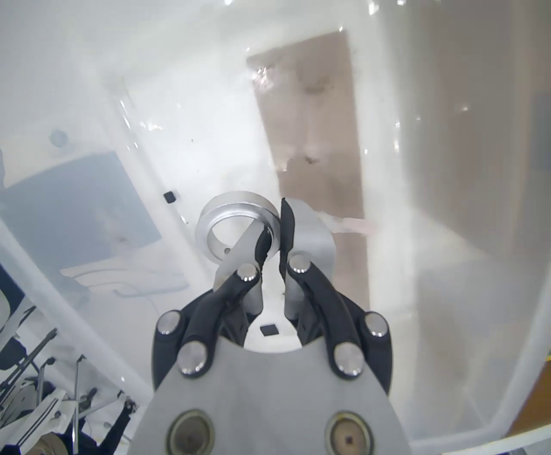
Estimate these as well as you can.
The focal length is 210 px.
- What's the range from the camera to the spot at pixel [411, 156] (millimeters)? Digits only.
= 130
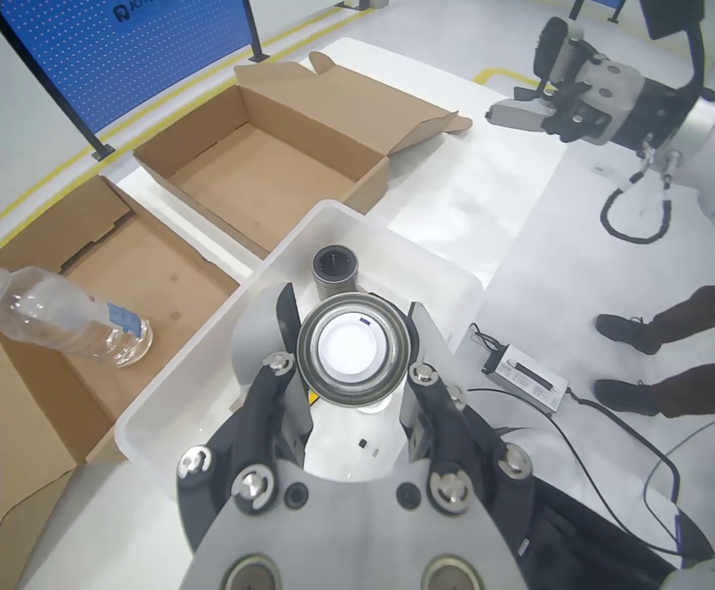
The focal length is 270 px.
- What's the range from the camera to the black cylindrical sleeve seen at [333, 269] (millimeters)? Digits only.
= 306
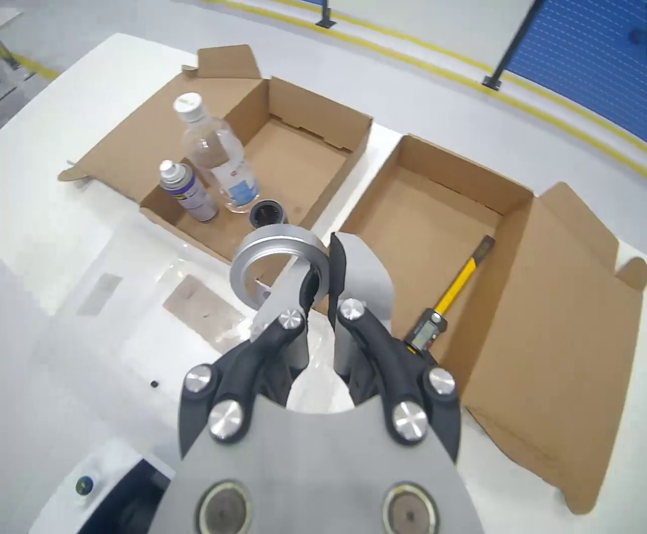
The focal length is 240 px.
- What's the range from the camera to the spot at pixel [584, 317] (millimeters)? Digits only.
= 316
